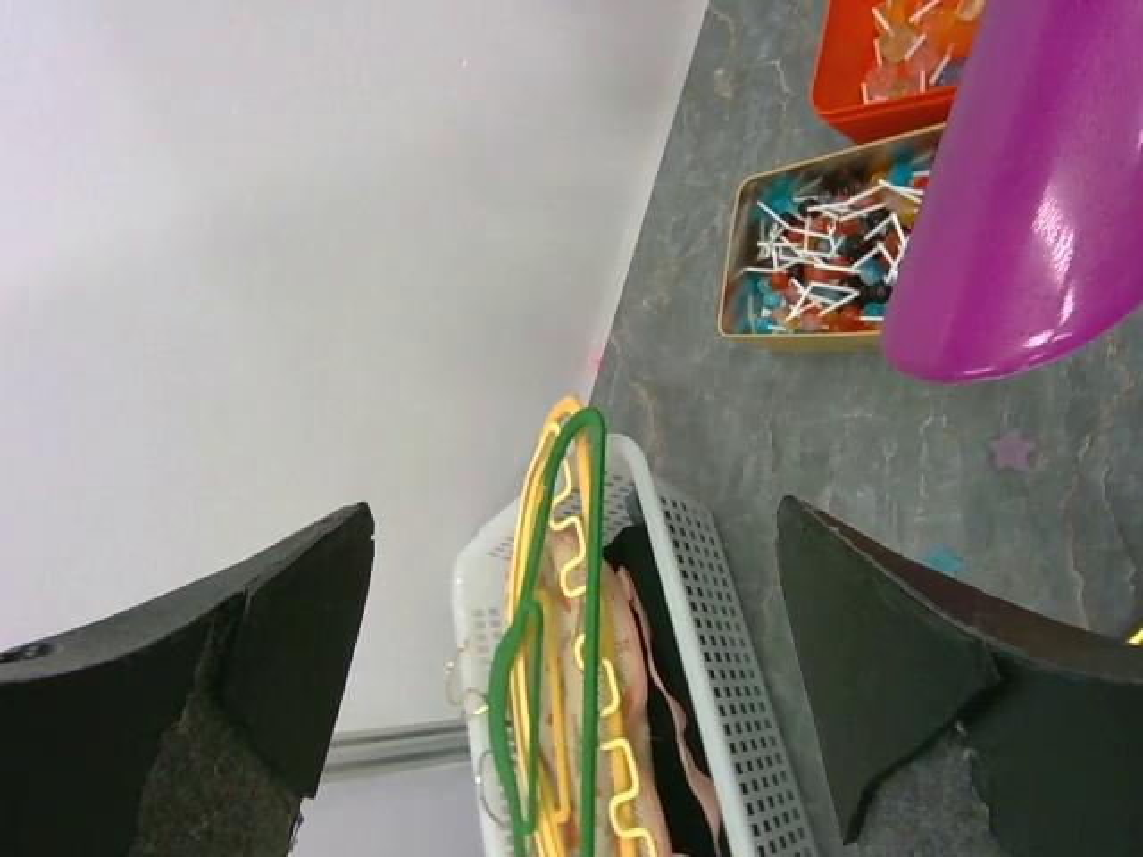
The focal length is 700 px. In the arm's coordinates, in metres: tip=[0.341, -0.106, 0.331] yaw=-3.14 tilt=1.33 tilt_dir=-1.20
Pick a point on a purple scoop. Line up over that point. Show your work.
Purple scoop: at (1022, 266)
Where the gripper would land: (1135, 567)
Error right in the picture ≈ 0.074 m (measured parallel to the ground, though from here the point appears left of the landing spot)
Error up in the picture ≈ 0.043 m
Picture right, in the arm's axes = (cos(yaw), sin(yaw)) = (cos(-3.14), sin(-3.14)) = (-1.000, -0.002)
Picture up, in the arm's axes = (-sin(yaw), cos(yaw)) = (0.002, -1.000)
Move = error right × picture right + error up × picture up = 0.074 × (-1.000, -0.002) + 0.043 × (0.002, -1.000) = (-0.074, -0.043) m
Goal = tip + move = (0.341, -0.106) + (-0.074, -0.043) = (0.267, -0.149) m
Distance to move = √((-0.074)² + (-0.043)²) = 0.086 m
Lined up already (within 0.02 m)? 0.086 ≥ 0.02, so no
